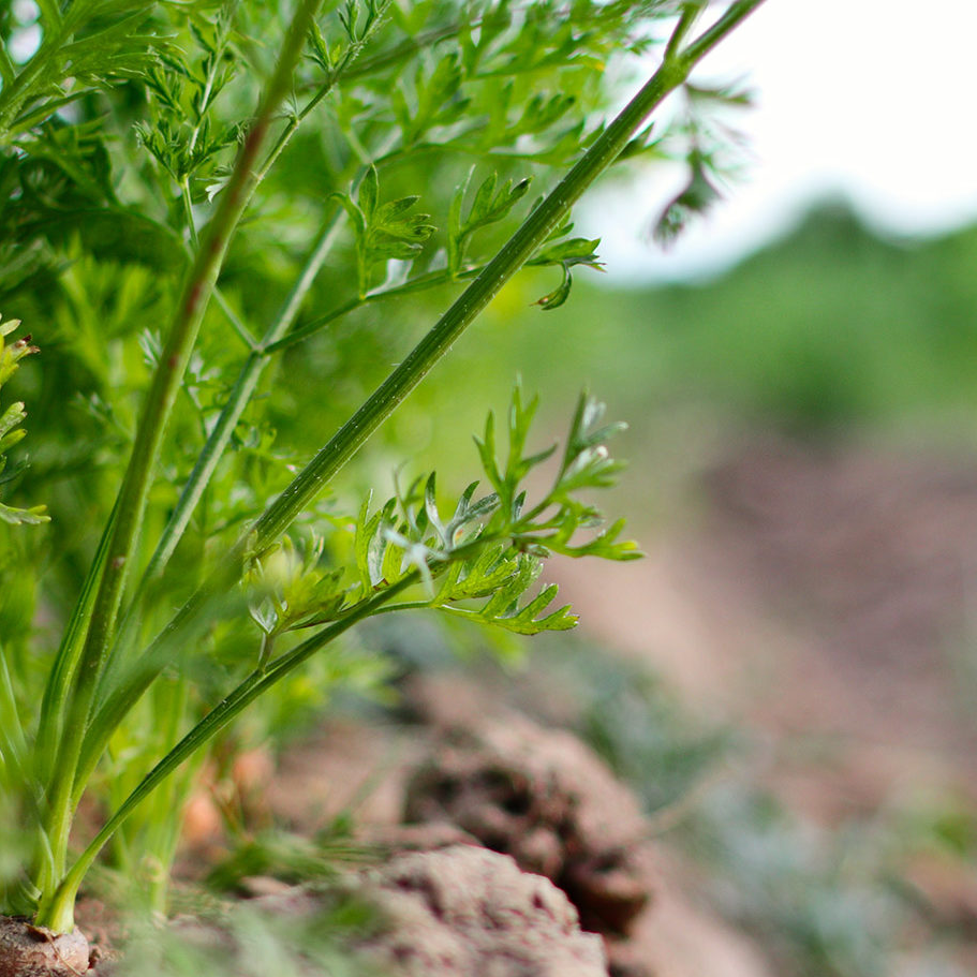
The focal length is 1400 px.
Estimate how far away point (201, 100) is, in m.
0.269
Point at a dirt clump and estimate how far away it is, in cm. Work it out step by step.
Position in the image: (539, 811)
Opposite edges: (432, 716), (651, 888)
Span in the image = √((651 − 432)² + (888 − 716)²) = 278 px
True span ≈ 7.3 cm
Distance = focal length × true span / span in the image = 1400 × 7.3 / 278 = 36.8 cm
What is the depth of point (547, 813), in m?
0.364
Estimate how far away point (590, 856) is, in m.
0.366
